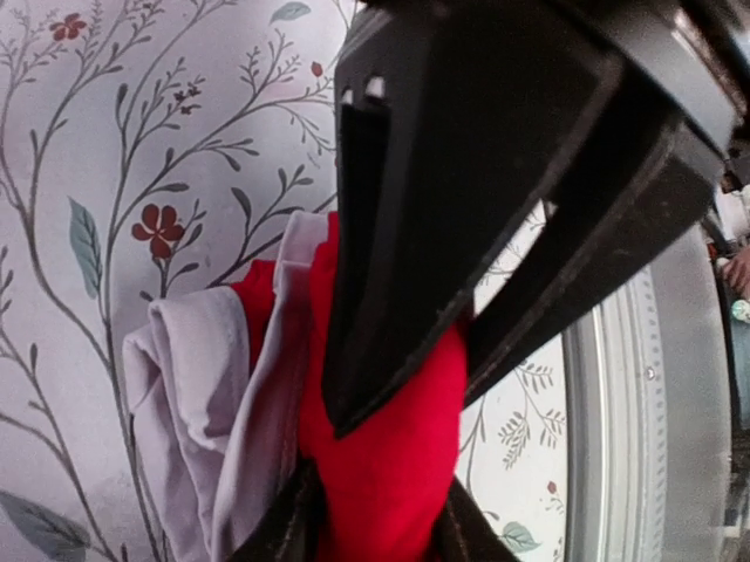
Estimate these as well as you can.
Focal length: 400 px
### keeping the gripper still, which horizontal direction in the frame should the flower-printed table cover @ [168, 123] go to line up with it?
right

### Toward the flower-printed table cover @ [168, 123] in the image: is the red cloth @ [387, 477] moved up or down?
up

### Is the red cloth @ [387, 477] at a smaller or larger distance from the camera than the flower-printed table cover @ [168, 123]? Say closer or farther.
closer

